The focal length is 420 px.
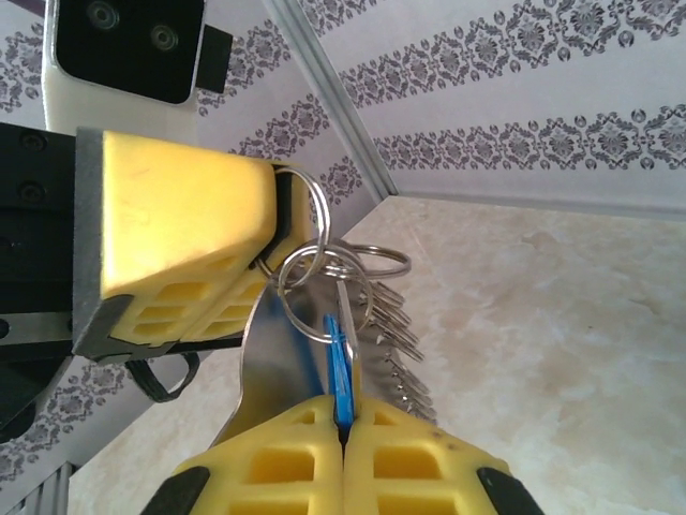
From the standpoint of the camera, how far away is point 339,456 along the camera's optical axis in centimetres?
6.7

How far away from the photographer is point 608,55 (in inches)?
15.91

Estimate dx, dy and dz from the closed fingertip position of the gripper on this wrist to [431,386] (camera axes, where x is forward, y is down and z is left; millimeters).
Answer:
(324, 88, -87)

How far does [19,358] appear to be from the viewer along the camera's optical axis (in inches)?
4.69

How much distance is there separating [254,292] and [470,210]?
0.578 meters

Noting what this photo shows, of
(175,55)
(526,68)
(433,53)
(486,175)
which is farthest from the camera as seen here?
(486,175)

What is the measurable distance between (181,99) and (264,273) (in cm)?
9.2

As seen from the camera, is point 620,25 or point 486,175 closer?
point 620,25

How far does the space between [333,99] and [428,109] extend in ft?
0.685

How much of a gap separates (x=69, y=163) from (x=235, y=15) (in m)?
0.671

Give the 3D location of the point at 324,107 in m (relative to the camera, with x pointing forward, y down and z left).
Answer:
(0.782, -0.286, 0.035)

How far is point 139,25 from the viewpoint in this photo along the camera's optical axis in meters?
0.136

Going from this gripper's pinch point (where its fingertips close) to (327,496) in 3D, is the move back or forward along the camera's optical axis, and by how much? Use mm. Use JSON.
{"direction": "back", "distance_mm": 36}

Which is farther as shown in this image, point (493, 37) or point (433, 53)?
point (433, 53)

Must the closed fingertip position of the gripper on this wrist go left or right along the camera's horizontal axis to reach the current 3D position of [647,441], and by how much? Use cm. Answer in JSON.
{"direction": "right", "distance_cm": 20.9}

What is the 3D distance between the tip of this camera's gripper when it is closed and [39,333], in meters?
0.093

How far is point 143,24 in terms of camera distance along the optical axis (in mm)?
136

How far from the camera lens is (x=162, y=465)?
536mm

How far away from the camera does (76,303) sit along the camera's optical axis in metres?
0.096

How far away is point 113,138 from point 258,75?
27.66 inches

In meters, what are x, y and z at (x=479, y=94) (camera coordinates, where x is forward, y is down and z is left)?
(0.550, -0.219, -0.179)

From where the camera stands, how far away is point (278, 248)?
0.275ft

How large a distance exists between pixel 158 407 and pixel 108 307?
660 mm

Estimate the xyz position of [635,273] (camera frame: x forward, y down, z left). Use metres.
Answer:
(0.396, 0.010, -0.277)

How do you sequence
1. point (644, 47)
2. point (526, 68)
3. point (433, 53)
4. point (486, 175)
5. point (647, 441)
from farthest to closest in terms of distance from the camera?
point (486, 175)
point (433, 53)
point (526, 68)
point (644, 47)
point (647, 441)

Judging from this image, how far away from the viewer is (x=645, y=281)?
38.3cm

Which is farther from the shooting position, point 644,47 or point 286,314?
point 644,47
